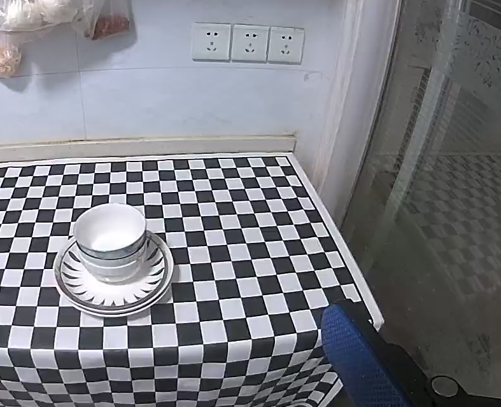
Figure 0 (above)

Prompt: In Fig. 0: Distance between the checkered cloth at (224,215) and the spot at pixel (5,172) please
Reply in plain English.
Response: The vector from the checkered cloth at (224,215) to the spot at pixel (5,172) has a length of 23.6 inches.

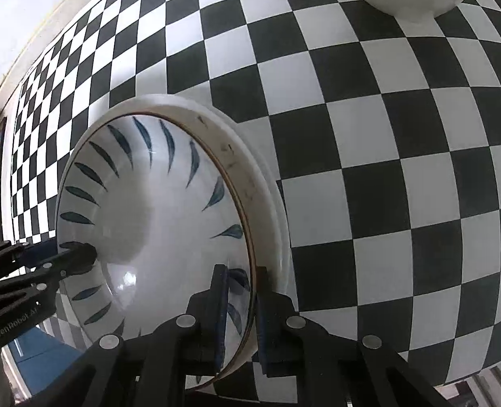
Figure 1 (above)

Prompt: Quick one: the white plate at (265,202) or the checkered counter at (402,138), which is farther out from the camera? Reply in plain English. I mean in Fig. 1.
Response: Looking at the checkered counter at (402,138) and the white plate at (265,202), the one further back is the checkered counter.

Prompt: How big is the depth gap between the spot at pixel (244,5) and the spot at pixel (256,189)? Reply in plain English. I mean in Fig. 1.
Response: How much farther the spot at pixel (244,5) is than the spot at pixel (256,189) from the camera: 2.1 inches.

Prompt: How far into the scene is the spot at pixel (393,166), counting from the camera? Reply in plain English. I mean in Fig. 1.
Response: The depth of the spot at pixel (393,166) is 5.2 inches.

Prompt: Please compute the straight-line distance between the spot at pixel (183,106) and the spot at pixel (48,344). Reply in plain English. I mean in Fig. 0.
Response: The distance separating the spot at pixel (183,106) and the spot at pixel (48,344) is roughly 27.2 inches.

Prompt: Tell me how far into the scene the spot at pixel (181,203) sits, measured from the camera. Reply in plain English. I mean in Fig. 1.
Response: From the lens, the spot at pixel (181,203) is about 6.1 inches away.

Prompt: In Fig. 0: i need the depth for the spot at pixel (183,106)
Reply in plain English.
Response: Looking through the camera, the spot at pixel (183,106) is about 39.8 inches away.

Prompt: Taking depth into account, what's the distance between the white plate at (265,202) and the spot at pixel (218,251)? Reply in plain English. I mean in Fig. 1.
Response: Measured point to point, the white plate at (265,202) and the spot at pixel (218,251) are 2.1 inches apart.

